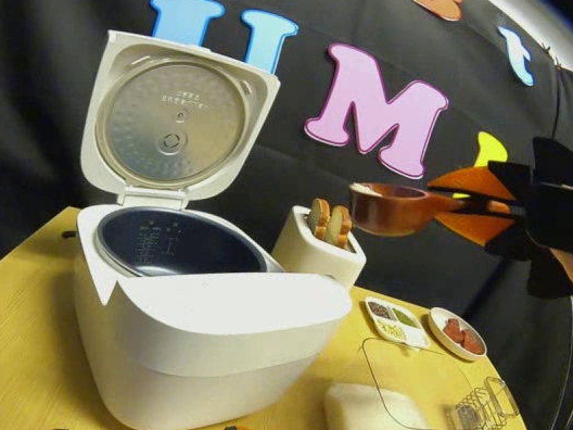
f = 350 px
Question: Need depth of the point at <58, 55> from the camera.
A) 58 cm
B) 95 cm
Answer: A) 58 cm

Question: From the camera's point of view, is the point at <55, 84> or the point at <367, 93> farther away?
A) the point at <55, 84>
B) the point at <367, 93>
Answer: B) the point at <367, 93>

Question: How far are the point at <278, 270> and the point at <309, 52> from each other?
A) 41 cm
B) 62 cm
Answer: B) 62 cm

Question: If I'm looking through this camera, how far away is the point at <309, 52>?
A) 309 cm
B) 76 cm
C) 153 cm
D) 622 cm
Answer: B) 76 cm

